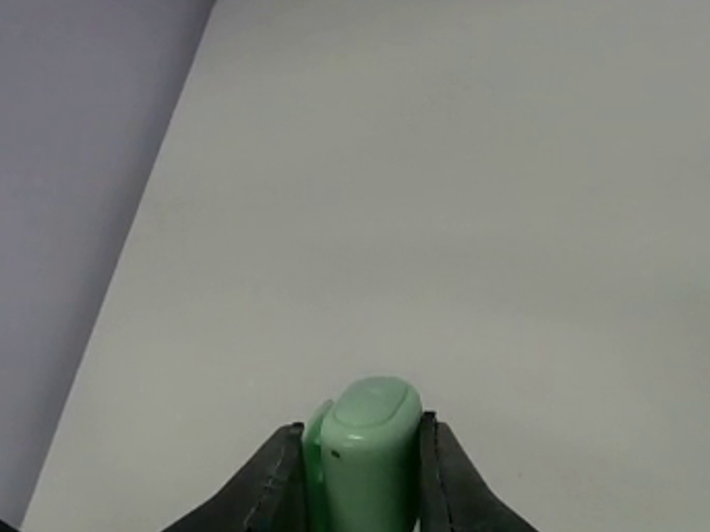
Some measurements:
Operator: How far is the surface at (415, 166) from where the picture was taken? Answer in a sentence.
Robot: The surface at (415, 166) appears at a camera distance of 456 millimeters.
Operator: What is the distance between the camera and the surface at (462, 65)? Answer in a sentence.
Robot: In camera coordinates, the surface at (462, 65) has a depth of 461 millimeters.
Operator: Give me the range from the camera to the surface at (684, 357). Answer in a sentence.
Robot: The surface at (684, 357) lies at roughly 303 millimeters from the camera.
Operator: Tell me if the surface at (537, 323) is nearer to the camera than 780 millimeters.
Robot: yes
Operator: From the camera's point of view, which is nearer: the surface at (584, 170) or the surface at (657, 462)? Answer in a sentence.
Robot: Of the surface at (584, 170) and the surface at (657, 462), nearest the camera position is the surface at (657, 462).
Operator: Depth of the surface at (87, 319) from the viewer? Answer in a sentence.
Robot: Judging by eye, the surface at (87, 319) is 698 millimeters from the camera.
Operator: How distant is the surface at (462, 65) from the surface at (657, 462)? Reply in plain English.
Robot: Straight-line distance, the surface at (657, 462) to the surface at (462, 65): 253 millimeters.
